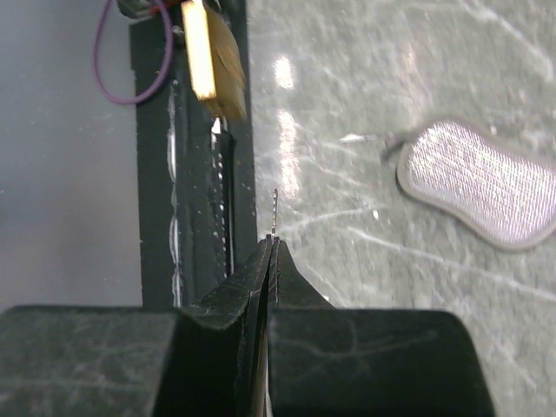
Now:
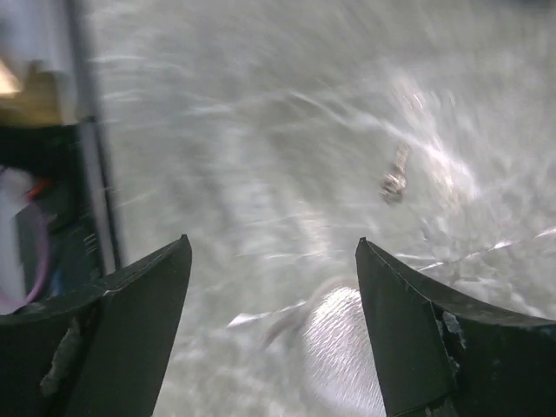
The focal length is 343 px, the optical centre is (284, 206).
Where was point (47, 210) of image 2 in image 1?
[173, 26]
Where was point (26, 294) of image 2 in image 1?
[136, 93]
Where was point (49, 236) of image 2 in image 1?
[172, 49]
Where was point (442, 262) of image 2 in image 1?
[512, 119]
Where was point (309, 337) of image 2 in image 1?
[411, 150]
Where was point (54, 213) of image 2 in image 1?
[180, 29]
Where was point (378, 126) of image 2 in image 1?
[493, 21]
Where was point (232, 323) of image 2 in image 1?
[343, 139]
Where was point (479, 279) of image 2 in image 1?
[533, 133]
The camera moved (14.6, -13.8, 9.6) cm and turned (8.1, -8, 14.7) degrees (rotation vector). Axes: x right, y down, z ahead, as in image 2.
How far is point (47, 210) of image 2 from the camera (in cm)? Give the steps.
Same point in image 1: (173, 26)
Lens distortion: small
Corrected for the turn = (173, 26) rotated by (-8.1, 8, -14.7) degrees = (196, 114)
Shift in x = 196 - 47 = 149 px
Pixels from centre = 196 - 284 = -88 px
Depth = (focal length · move right - pixels from centre · move ahead) / shift = (343 · 14.6 - (-88) · 9.6) / 149 = (5007.8 - (-844.8)) / 149 = 5852.6 / 149 = 39.3 cm
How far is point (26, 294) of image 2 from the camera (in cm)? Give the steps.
Same point in image 1: (136, 93)
Lens distortion: small
Corrected for the turn = (136, 93) rotated by (-8.1, 8, -14.7) degrees = (177, 180)
Shift in x = 177 - 26 = 151 px
Pixels from centre = 177 - 284 = -107 px
Depth = (focal length · move right - pixels from centre · move ahead) / shift = (343 · 14.6 - (-107) · 9.6) / 151 = (5007.8 - (-1027.2)) / 151 = 6035 / 151 = 40.0 cm
